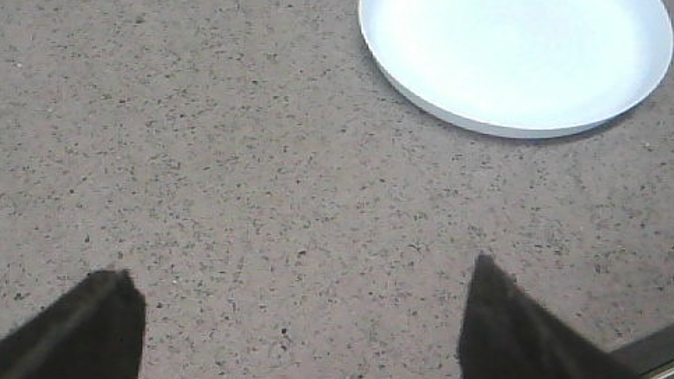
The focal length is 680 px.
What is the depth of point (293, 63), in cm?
41.8
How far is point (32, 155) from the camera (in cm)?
37.8
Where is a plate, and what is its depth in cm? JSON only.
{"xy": [519, 32], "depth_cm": 42.7}
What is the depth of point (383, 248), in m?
0.34
